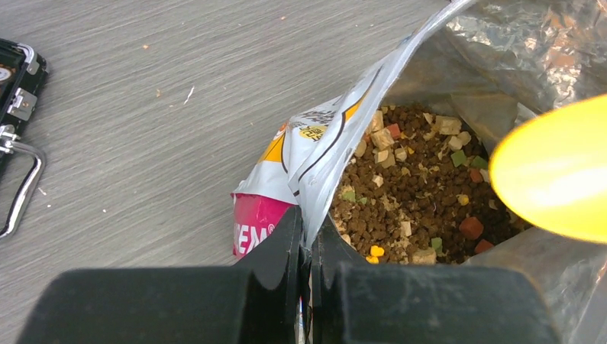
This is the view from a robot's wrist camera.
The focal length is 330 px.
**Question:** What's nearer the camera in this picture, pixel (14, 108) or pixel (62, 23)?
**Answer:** pixel (14, 108)

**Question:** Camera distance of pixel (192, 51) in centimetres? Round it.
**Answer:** 41 cm

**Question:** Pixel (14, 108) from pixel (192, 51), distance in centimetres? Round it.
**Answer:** 19 cm

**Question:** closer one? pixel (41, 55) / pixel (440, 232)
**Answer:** pixel (440, 232)

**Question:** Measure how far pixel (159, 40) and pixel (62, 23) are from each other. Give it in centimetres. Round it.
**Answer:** 11 cm

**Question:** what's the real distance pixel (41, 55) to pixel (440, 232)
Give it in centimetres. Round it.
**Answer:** 48 cm

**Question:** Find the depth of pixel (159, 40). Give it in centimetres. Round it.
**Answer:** 41 cm

